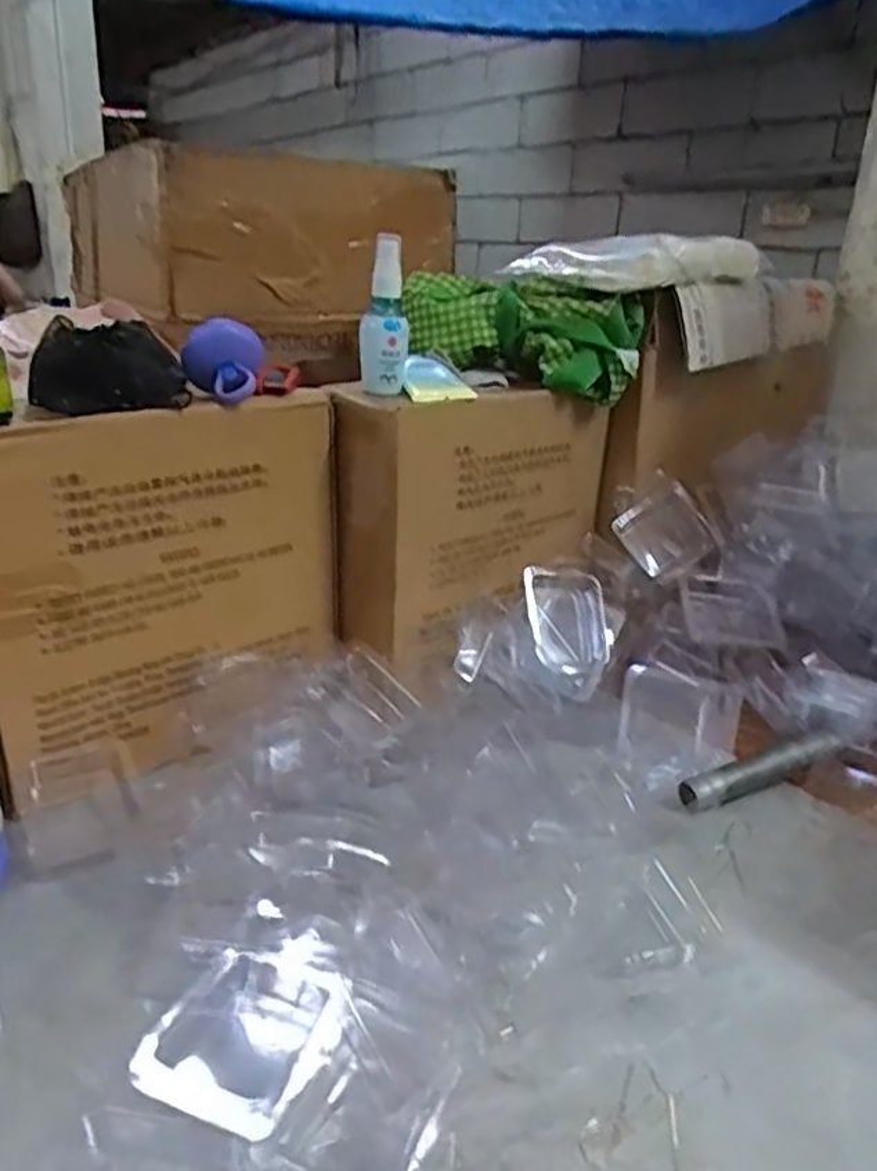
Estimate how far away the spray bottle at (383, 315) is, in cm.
65.7
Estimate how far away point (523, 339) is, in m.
0.722
